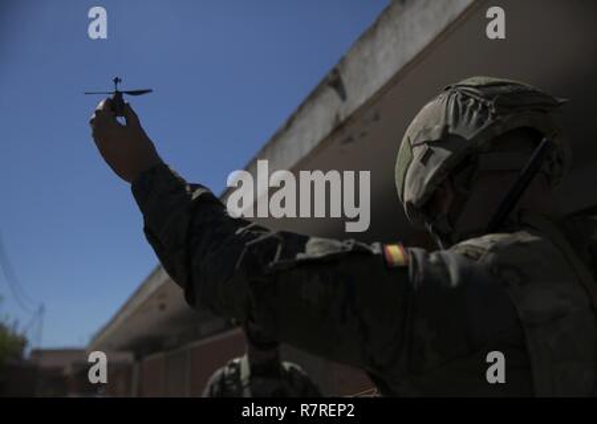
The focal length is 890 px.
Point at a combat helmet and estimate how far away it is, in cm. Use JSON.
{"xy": [472, 134], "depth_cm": 142.4}
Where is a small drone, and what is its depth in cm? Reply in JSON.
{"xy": [118, 96], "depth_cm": 146.2}
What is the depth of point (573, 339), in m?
1.26
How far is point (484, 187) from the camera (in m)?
1.41
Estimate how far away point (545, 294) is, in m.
1.25
